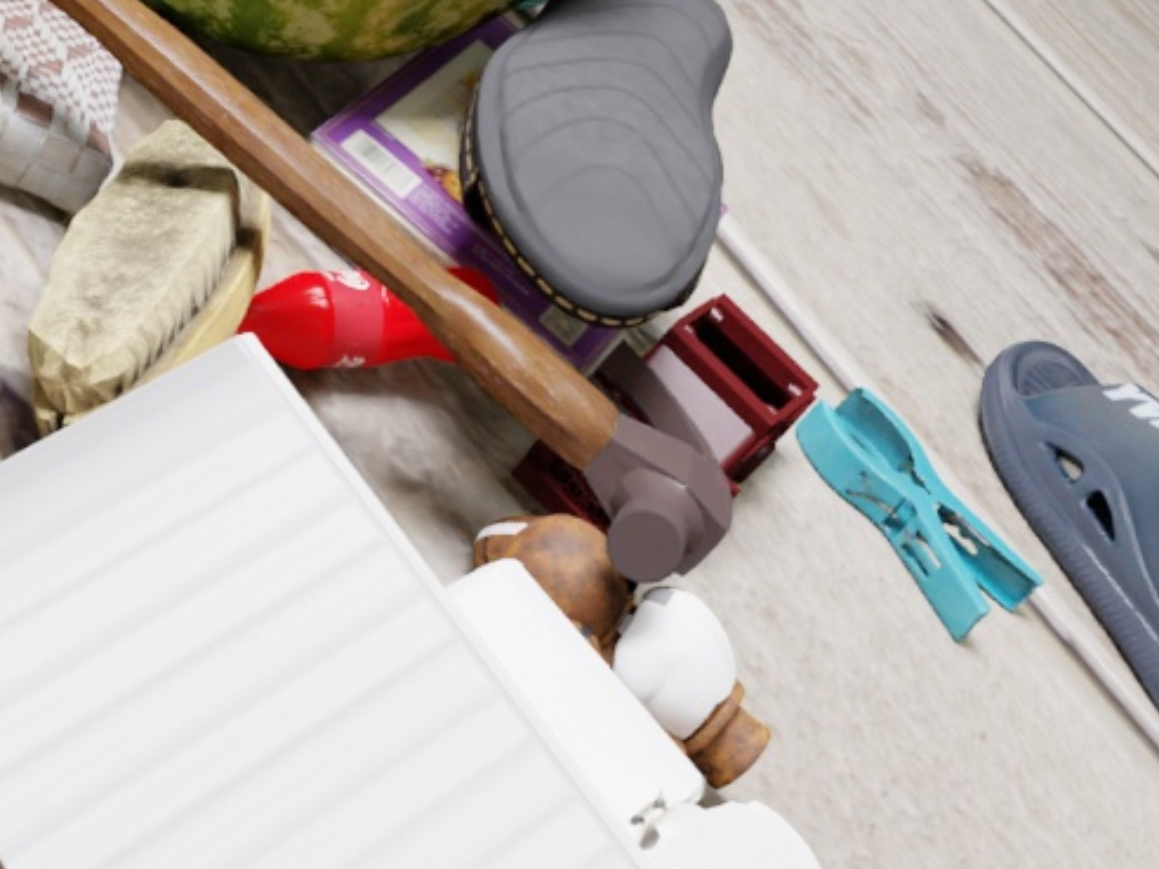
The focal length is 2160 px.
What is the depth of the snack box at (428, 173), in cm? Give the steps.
Opposite edges: (403, 63), (613, 350)
Physical size: about 14.9 cm
Size in the image = sqrt((613 - 403)^2 + (350 - 63)^2) = 356 px
Depth = focal length * physical size / size in the image = 2160 * 14.9 / 356 = 90.4 cm
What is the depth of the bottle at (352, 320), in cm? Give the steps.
Opposite edges: (247, 308), (495, 301)
Physical size: about 9.1 cm
Size in the image = sqrt((495 - 247)^2 + (308 - 301)^2) = 248 px
Depth = focal length * physical size / size in the image = 2160 * 9.1 / 248 = 79.3 cm
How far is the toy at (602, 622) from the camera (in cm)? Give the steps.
Opposite edges: (504, 518), (760, 759)
Physical size: about 11.9 cm
Size in the image = sqrt((760 - 504)^2 + (759 - 518)^2) = 352 px
Depth = focal length * physical size / size in the image = 2160 * 11.9 / 352 = 73.0 cm
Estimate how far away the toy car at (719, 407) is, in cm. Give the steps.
Opposite edges: (545, 510), (759, 324)
Physical size: about 11.3 cm
Size in the image = sqrt((759 - 545)^2 + (510 - 324)^2) = 284 px
Depth = focal length * physical size / size in the image = 2160 * 11.3 / 284 = 85.9 cm
